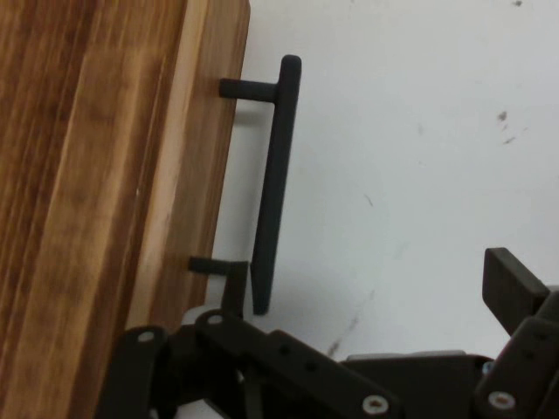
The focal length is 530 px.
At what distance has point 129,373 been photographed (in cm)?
11.3

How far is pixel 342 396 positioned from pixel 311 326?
28.8 cm

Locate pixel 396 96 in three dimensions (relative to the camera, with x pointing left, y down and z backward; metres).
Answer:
(-0.092, -0.088, -0.415)

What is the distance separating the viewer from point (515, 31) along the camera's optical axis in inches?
16.43

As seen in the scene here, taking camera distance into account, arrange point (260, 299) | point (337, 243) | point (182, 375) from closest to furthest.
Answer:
point (182, 375), point (260, 299), point (337, 243)

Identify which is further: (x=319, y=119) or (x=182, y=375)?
(x=319, y=119)

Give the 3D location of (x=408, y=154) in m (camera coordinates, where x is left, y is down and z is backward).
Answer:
(-0.098, -0.042, -0.403)

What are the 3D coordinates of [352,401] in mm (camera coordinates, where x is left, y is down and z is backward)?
(-13, 35, -95)

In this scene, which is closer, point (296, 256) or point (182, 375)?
point (182, 375)

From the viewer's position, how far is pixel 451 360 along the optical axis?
0.115m

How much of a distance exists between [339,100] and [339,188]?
73 millimetres

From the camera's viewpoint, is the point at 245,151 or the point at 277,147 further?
the point at 245,151

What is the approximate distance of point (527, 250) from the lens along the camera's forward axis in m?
0.375

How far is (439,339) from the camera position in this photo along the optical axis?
14.49 inches

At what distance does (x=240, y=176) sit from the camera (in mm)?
414

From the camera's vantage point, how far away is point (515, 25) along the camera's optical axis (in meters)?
0.419

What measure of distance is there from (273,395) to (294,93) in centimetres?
26.8

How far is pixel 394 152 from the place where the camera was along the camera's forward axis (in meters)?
0.405

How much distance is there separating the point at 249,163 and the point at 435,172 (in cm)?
14.2

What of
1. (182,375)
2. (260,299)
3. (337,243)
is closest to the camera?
(182,375)

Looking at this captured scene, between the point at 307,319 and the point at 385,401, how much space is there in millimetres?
291

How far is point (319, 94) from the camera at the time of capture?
0.424 metres

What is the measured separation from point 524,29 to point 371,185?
17.4cm
